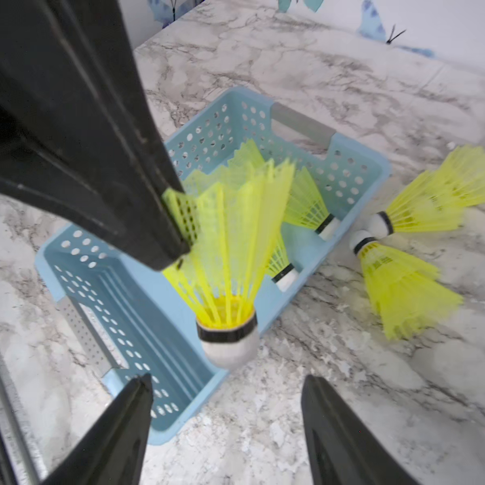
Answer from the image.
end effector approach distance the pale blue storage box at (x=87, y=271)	0.207 meters
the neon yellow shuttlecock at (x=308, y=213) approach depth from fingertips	0.205 meters
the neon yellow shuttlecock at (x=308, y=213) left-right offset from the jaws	0.091 meters to the right
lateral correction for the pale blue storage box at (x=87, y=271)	left
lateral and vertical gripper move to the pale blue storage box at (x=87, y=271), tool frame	0.158 meters to the left; 0.085 meters down
